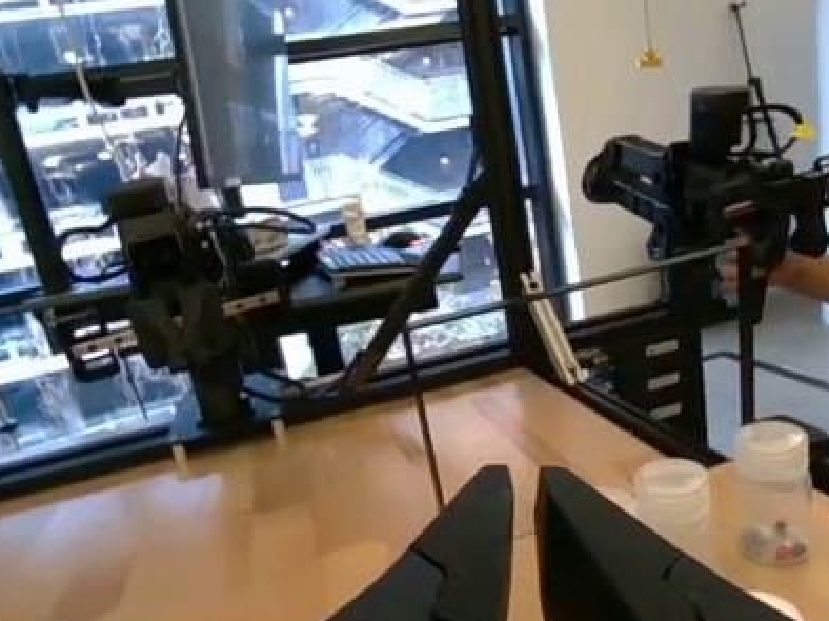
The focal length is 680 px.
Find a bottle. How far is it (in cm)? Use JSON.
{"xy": [773, 441], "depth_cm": 31.5}
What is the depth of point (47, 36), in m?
1.916
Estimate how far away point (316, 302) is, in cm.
119.9
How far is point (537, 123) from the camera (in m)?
2.688
